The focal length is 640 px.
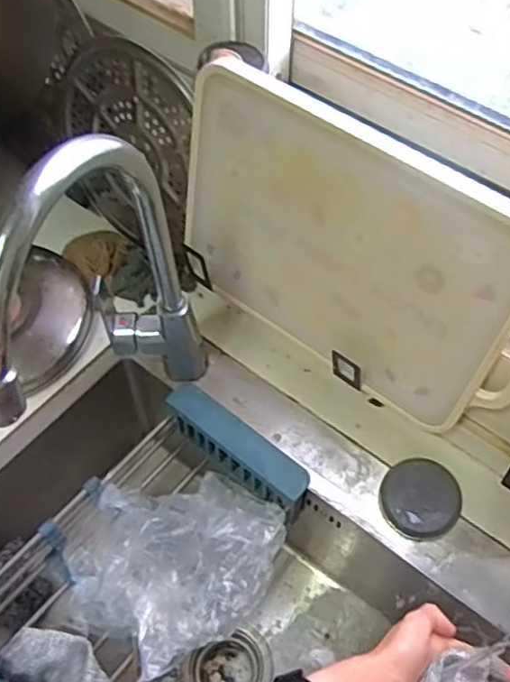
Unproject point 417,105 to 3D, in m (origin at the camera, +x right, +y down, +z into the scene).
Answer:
(0.173, -0.249, 0.672)

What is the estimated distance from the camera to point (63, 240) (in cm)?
87.3

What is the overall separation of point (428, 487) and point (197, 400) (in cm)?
27.9

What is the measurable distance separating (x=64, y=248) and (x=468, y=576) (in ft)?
2.093

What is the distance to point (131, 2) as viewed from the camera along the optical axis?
77.7 cm

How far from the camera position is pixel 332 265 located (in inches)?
25.02

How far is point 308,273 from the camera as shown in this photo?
66.4 cm

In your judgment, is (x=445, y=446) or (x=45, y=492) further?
(x=45, y=492)

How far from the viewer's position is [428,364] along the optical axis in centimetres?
62.8

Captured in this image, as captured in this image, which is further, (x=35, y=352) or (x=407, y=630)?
(x=35, y=352)

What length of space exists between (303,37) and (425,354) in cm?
38.2

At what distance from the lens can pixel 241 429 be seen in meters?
0.737

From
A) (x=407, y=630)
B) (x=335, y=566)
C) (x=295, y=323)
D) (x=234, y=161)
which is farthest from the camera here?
(x=335, y=566)

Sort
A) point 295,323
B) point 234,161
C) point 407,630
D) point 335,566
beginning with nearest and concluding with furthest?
point 407,630
point 234,161
point 295,323
point 335,566

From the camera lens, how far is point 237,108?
0.604m

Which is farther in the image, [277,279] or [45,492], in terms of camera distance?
[45,492]

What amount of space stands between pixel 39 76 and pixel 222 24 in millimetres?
255

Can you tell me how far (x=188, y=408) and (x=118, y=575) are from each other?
0.639ft

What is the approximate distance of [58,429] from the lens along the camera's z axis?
0.761m

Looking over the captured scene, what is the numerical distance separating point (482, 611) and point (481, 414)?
19.8 centimetres

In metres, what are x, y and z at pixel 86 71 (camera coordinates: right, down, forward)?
(-0.191, -0.307, 0.745)

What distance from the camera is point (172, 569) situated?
0.670m

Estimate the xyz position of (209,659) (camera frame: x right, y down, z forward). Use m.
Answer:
(-0.059, 0.415, 0.826)
